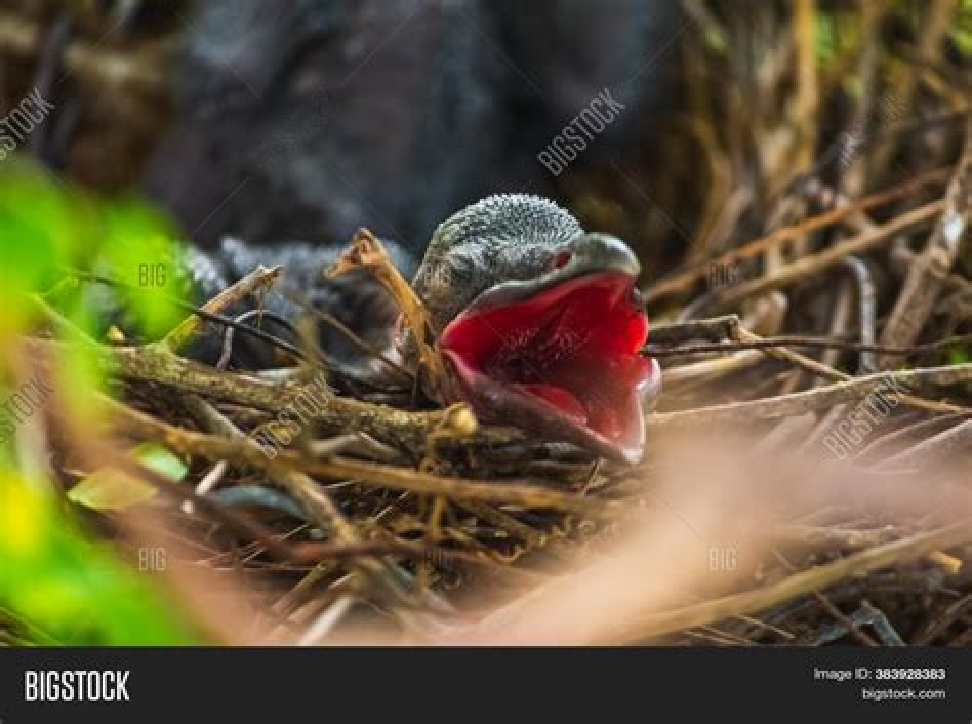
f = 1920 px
**Question:** For this image, determine the depth of the green leaf near (124, 485). Report lengths in cm.
**Answer:** 27.4 cm

**Question:** What is the distance between the camera and the thorny stick near (402, 296)? Report lengths in cm.
**Answer:** 31.3 cm

